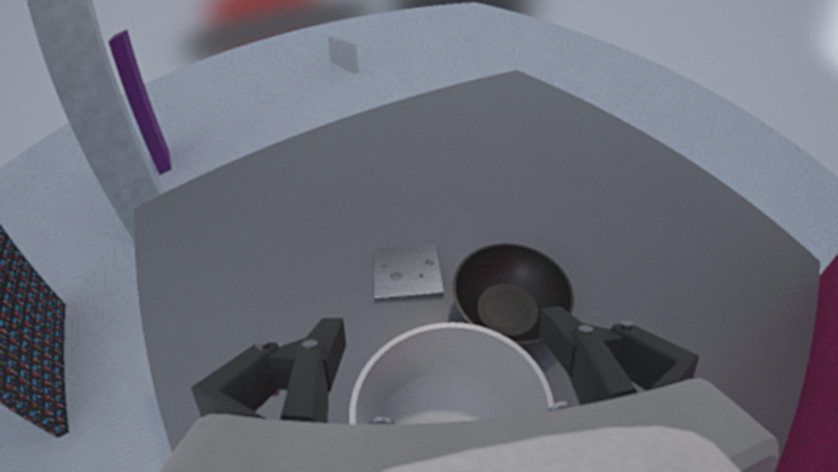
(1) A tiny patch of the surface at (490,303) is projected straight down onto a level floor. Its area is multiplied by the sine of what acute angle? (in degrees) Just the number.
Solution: 90
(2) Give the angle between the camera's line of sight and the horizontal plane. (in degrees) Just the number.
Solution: 45
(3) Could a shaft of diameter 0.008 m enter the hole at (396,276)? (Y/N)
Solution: Y
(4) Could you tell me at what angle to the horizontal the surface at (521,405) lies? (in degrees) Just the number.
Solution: 86
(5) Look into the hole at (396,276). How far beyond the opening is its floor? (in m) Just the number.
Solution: 0.005
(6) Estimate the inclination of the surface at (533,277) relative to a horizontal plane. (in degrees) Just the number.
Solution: 48
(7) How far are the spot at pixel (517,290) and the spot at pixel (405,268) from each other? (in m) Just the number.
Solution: 0.129
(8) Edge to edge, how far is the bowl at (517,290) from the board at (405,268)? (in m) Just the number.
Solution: 0.022
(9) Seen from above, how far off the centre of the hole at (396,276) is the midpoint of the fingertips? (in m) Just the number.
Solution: 0.191
